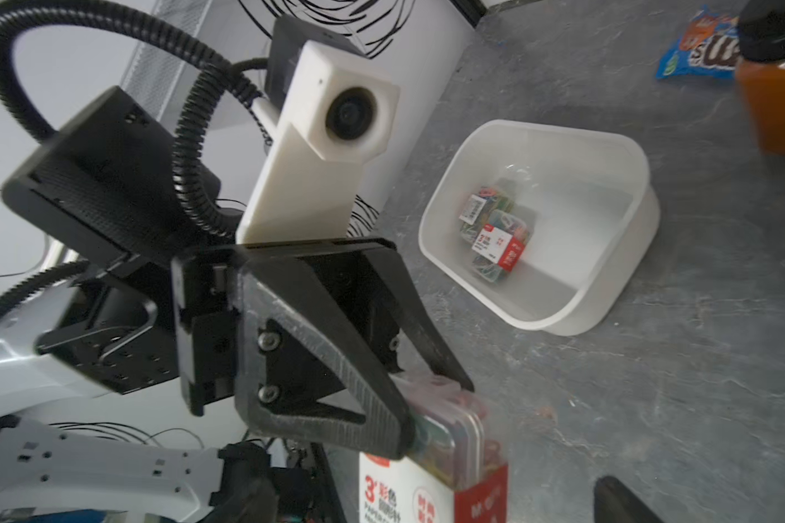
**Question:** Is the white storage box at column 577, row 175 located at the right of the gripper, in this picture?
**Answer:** Yes.

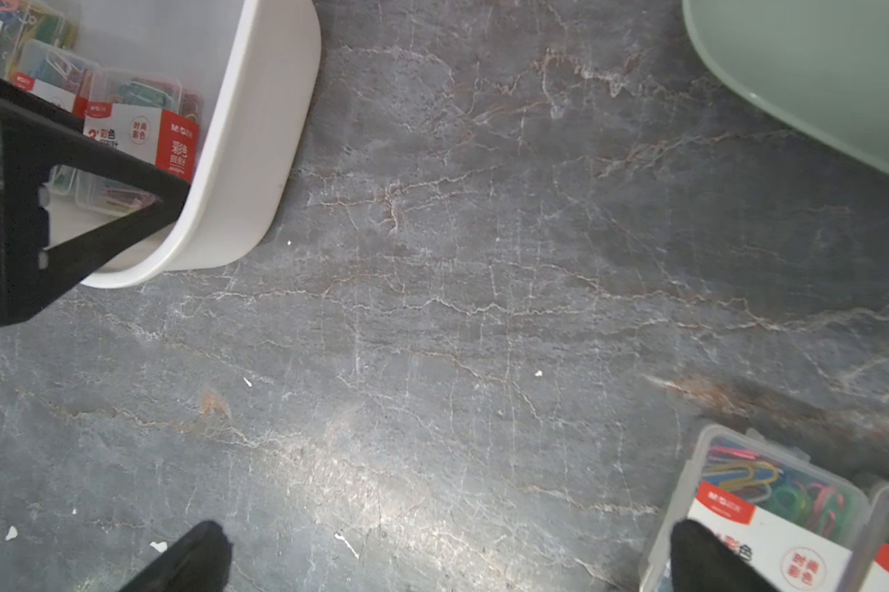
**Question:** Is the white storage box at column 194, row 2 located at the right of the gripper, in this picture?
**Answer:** No.

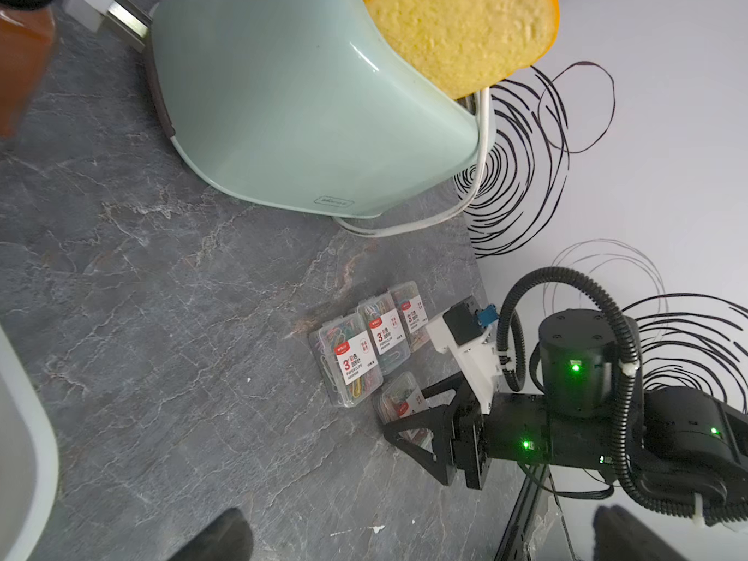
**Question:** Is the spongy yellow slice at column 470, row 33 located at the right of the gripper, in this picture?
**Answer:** Yes.

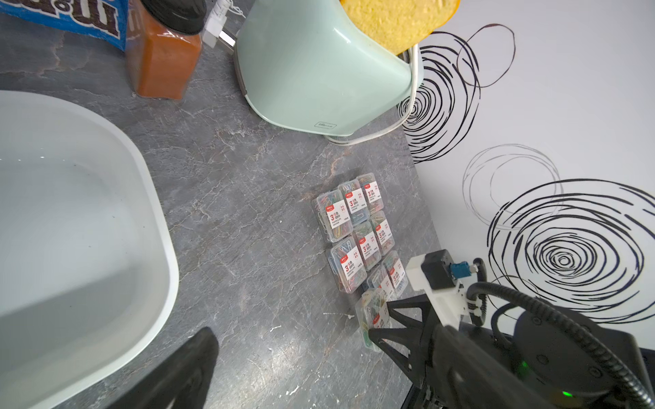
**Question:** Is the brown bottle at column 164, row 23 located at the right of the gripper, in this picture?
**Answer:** No.

